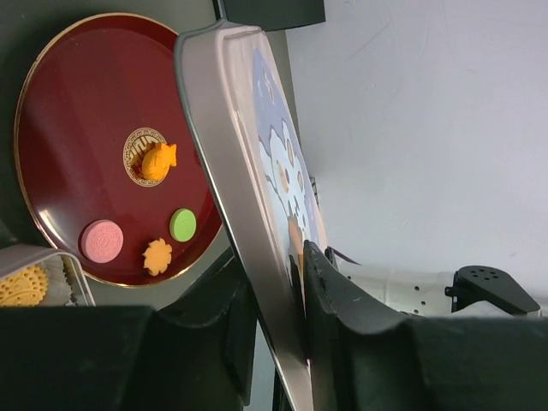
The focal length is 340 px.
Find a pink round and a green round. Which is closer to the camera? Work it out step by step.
Pink round: pixel (101, 240), depth: about 34.8 cm
Green round: pixel (183, 218), depth: about 45.1 cm
Comparison: 34.8 < 45.1
Closer: pink round
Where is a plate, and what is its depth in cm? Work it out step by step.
Pixel: (99, 98)
Edges: (77, 22), (139, 285)
Span in the image = sqrt((139 - 77)^2 + (285 - 22)^2) = 270 px
Real span: about 27.0 cm
Depth = focal length * real span / span in the image = 340 * 27.0 / 270 = 34.0 cm
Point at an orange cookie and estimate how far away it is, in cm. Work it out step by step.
Pixel: (157, 254)
Edges: (148, 272), (165, 243)
Span in the image = sqrt((165 - 148)^2 + (272 - 243)^2) = 34 px
Real span: about 4.0 cm
Depth = focal length * real span / span in the image = 340 * 4.0 / 34 = 40.0 cm
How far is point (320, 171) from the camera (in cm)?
86.0
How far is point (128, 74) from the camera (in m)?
0.368
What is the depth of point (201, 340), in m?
0.049
